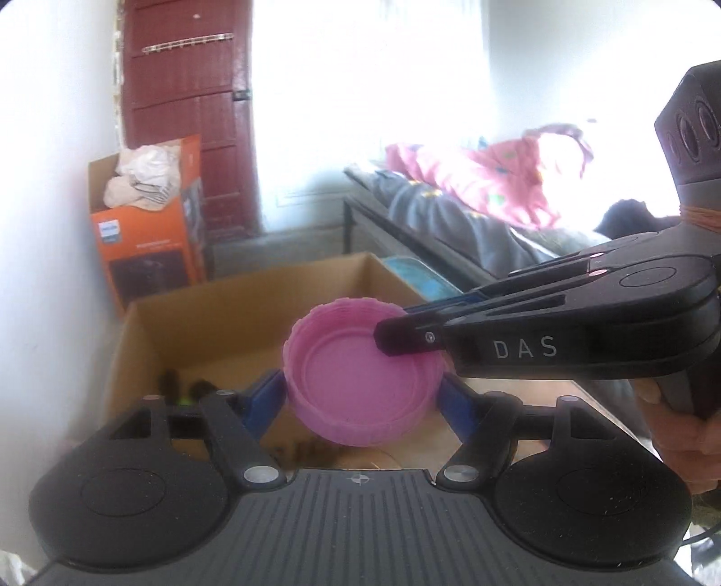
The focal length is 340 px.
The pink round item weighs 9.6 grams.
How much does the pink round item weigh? The pink round item weighs 9.6 grams.
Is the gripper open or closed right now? Partly closed, around a pink object.
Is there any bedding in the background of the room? Yes, on the bed.
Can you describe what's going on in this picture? A black gripper holds a round pink plastic item in front of an open cardboard box, with a bed, an orange box and a dark red door in the room behind.
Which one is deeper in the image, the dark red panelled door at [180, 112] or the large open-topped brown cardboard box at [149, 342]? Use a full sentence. Between the large open-topped brown cardboard box at [149, 342] and the dark red panelled door at [180, 112], the one lying at greater depth is the dark red panelled door.
